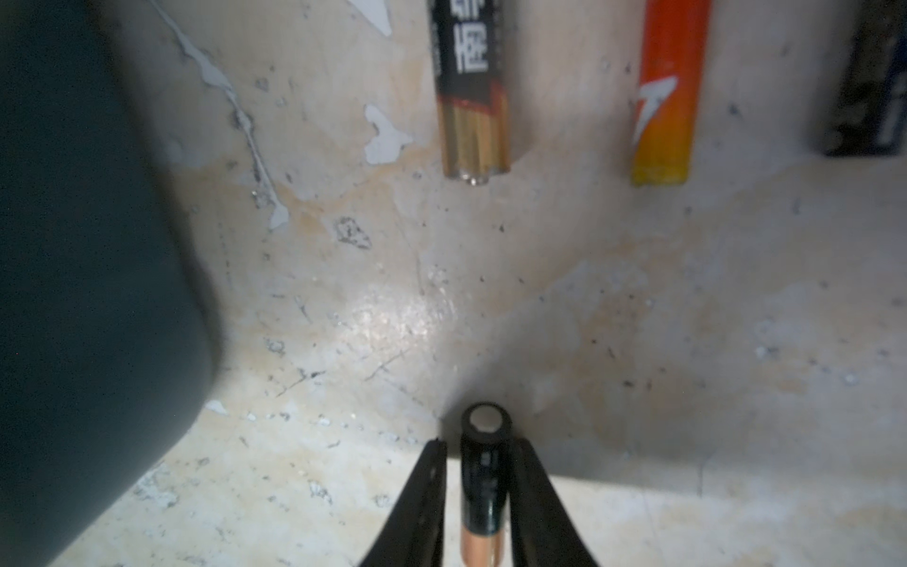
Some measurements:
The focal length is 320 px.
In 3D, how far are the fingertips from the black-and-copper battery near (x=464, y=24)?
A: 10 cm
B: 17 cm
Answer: A
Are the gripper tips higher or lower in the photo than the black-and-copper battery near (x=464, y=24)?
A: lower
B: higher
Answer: A
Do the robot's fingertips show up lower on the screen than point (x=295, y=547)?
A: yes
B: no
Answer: B
